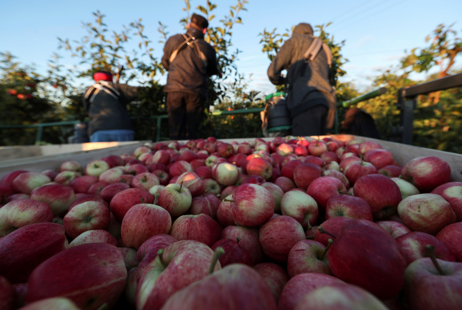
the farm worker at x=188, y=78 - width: 0.48 metres
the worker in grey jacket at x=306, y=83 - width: 0.51 metres
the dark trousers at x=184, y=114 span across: 0.33 metres
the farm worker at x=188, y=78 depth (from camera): 2.27 metres
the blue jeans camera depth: 2.57 metres
